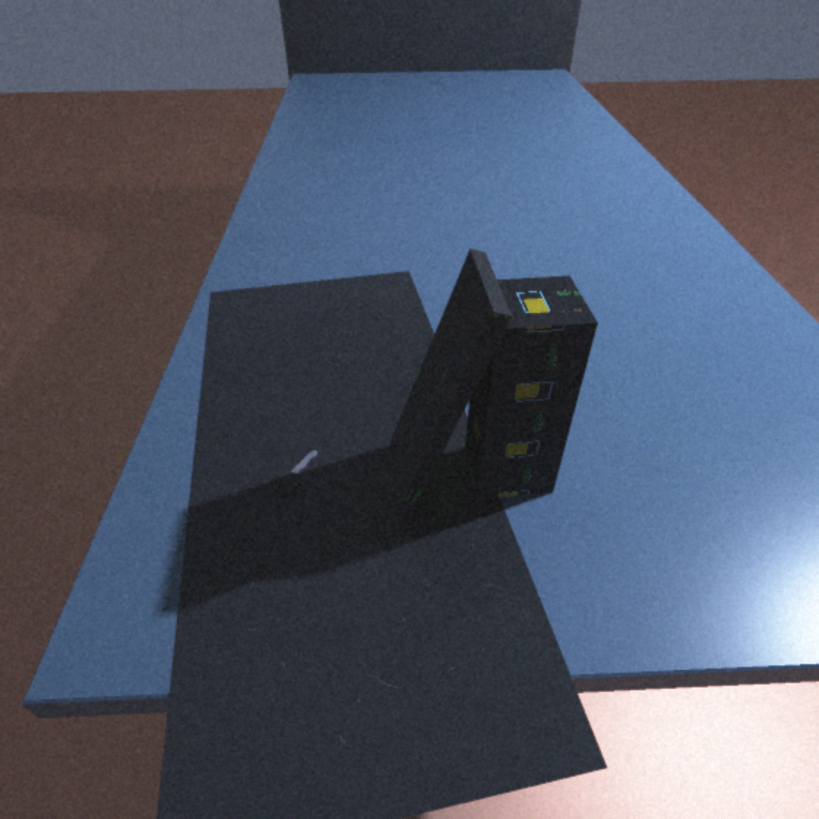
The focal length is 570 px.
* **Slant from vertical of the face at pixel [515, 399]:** 0 deg
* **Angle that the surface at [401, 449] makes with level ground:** 72 deg
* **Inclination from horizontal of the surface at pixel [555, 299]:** 0 deg
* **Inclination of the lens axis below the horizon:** 43 deg
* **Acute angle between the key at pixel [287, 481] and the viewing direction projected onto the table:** 32 deg
